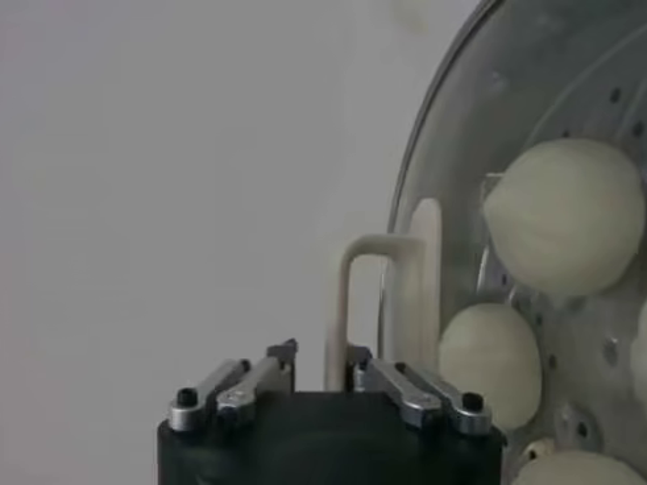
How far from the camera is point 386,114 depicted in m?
0.538

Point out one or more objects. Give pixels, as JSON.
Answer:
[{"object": "cover", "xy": [431, 158]}, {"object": "steamed baozi", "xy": [568, 215]}]

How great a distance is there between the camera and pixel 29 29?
0.492m

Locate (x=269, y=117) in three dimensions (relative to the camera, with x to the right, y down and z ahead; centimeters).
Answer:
(-6.6, -15.0, 52.0)

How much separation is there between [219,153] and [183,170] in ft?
0.154

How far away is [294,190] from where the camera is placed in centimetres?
52.6

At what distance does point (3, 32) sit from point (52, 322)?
1.138 feet

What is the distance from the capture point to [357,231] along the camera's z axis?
53.6 centimetres

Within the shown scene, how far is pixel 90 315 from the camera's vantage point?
1.628 feet

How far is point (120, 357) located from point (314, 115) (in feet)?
1.227

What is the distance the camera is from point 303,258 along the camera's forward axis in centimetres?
53.5

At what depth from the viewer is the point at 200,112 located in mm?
511

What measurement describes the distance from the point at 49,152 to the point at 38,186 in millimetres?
42

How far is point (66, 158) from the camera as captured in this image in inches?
19.36

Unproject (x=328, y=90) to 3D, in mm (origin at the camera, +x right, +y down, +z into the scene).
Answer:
(6, -186, 531)
